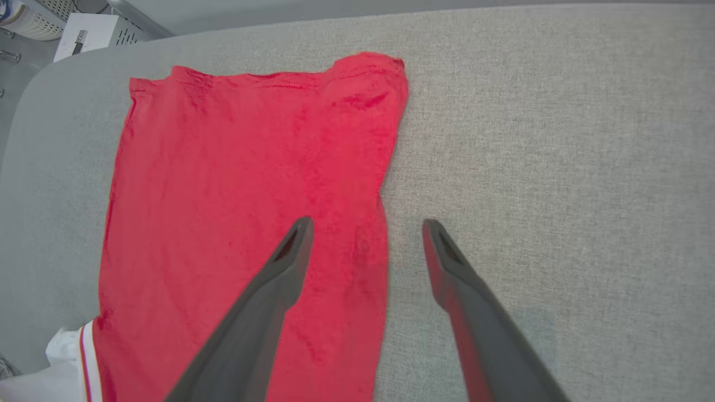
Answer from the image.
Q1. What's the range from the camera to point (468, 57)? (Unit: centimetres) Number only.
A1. 21.4

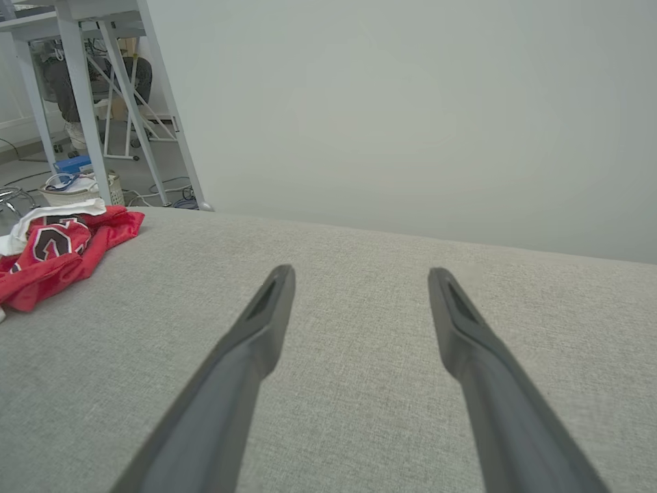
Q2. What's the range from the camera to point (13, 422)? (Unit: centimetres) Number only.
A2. 24.6

